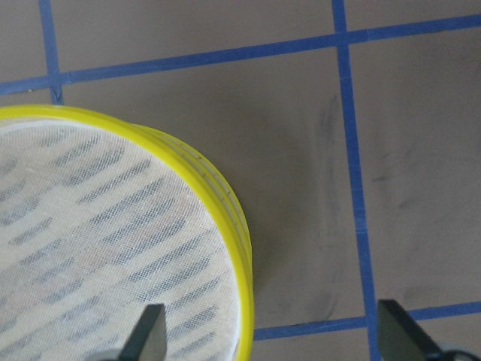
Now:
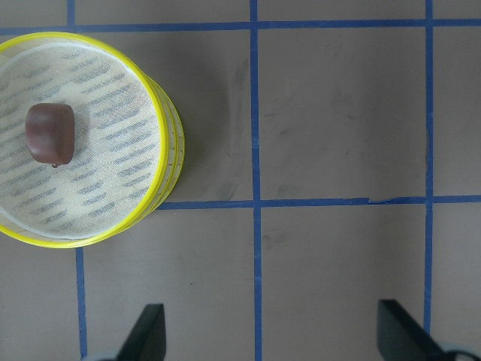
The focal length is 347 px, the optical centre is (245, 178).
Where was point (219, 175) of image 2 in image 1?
[309, 282]
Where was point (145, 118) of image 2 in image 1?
[196, 236]
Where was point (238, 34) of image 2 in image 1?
[318, 55]
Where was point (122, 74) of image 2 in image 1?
[147, 162]
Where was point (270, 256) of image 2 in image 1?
out of view
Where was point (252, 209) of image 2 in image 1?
[365, 330]
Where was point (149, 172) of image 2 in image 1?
[213, 332]
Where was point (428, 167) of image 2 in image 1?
out of view
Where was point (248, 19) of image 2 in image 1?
[332, 31]
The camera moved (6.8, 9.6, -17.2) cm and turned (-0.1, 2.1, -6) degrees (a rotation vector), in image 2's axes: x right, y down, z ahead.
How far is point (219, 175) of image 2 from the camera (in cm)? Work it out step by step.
In image 1: (309, 282)
Lens distortion: small
With the camera's turn undone = (309, 282) rotated by (0.1, -2.1, 6) degrees = (285, 286)
Shift in y = 286 - 175 = 111 px
Pixels from centre = 286 - 178 = 108 px
Depth = (focal length · move down - pixels from centre · move ahead) / shift = (347 · 9.6 - 108 · (-17.2)) / 111 = (3331.2 - (-1857.6)) / 111 = 5188.8 / 111 = 46.7 cm
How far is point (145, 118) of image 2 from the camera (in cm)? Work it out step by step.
In image 1: (196, 236)
Lens distortion: small
With the camera's turn undone = (196, 236) rotated by (0.1, -2.1, 6) degrees = (177, 230)
Shift in y = 230 - 118 = 112 px
Pixels from centre = 230 - 178 = 52 px
Depth = (focal length · move down - pixels from centre · move ahead) / shift = (347 · 9.6 - 52 · (-17.2)) / 112 = (3331.2 - (-894.4)) / 112 = 4225.6 / 112 = 37.7 cm
